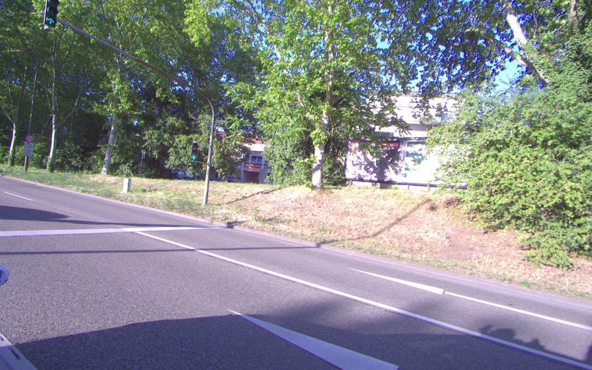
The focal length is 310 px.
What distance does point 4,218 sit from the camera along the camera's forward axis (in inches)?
302

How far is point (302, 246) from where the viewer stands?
919 cm

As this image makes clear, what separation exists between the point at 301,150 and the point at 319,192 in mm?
6478

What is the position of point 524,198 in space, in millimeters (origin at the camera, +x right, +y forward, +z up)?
(6516, 8703, -366)

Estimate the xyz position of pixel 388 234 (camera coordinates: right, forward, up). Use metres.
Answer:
(3.48, 11.42, -1.78)

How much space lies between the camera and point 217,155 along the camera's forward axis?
2617 centimetres

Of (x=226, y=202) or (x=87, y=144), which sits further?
(x=87, y=144)

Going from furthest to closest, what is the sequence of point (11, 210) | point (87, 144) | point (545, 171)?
1. point (87, 144)
2. point (11, 210)
3. point (545, 171)

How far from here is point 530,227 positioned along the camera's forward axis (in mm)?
10307

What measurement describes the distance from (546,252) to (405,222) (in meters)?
4.56

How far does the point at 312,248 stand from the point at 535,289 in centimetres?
537

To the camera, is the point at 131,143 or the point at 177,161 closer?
the point at 177,161

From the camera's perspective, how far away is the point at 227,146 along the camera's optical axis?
92.4ft

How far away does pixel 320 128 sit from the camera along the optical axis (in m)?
15.7

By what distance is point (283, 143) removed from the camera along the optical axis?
75.0ft

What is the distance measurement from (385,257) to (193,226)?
6409 mm

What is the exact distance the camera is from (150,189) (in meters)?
18.9

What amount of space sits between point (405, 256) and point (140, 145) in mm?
28825

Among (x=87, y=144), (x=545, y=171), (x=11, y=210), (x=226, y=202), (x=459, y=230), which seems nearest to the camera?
(x=545, y=171)

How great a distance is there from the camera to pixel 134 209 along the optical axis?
13500mm

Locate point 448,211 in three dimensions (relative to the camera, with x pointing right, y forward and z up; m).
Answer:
(6.31, 12.66, -1.05)

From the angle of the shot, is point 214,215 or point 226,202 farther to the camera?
point 226,202

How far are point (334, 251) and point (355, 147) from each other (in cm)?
1332
